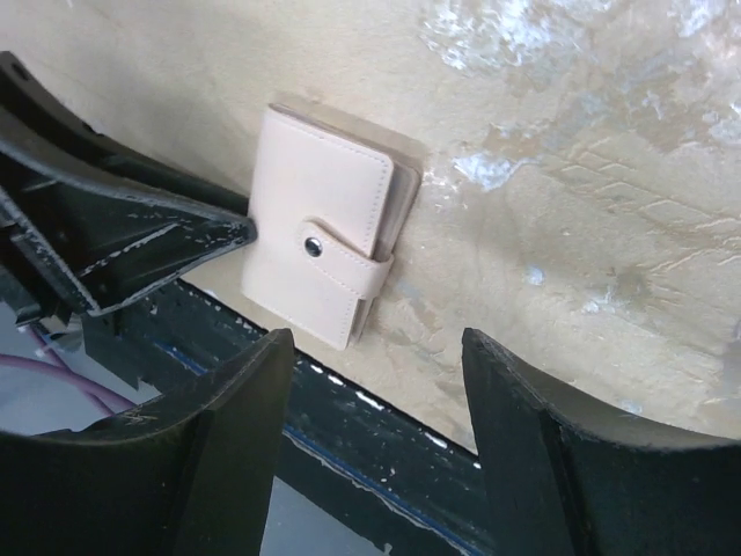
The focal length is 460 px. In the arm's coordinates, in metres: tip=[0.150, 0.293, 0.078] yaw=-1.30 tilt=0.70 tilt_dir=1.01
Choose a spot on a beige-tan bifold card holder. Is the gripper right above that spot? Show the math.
Beige-tan bifold card holder: pixel (330, 199)
Where the gripper would land: (453, 273)
Error right in the image ≈ -0.054 m
Error up in the image ≈ 0.031 m
Image right, in the arm's axes = (cos(yaw), sin(yaw)) = (cos(-1.30), sin(-1.30)) = (0.267, -0.964)
Image up, in the arm's axes = (-sin(yaw), cos(yaw)) = (0.964, 0.267)
Move = error right × image right + error up × image up = -0.054 × (0.267, -0.964) + 0.031 × (0.964, 0.267) = (0.015, 0.060) m
Goal = tip + move = (0.150, 0.293) + (0.015, 0.060) = (0.165, 0.353) m
Length of the move = √(0.015² + 0.060²) = 0.062 m
Lined up (within 0.02 m)? 0.062 ≥ 0.02, so no
